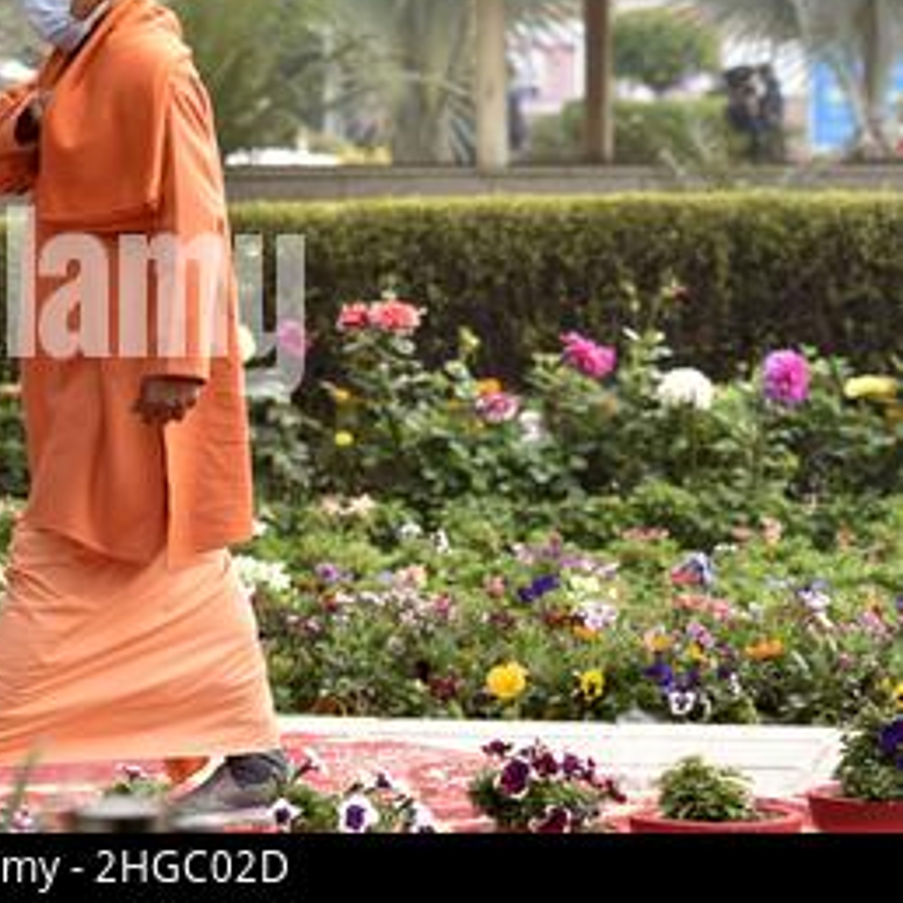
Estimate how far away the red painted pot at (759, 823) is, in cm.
643.6
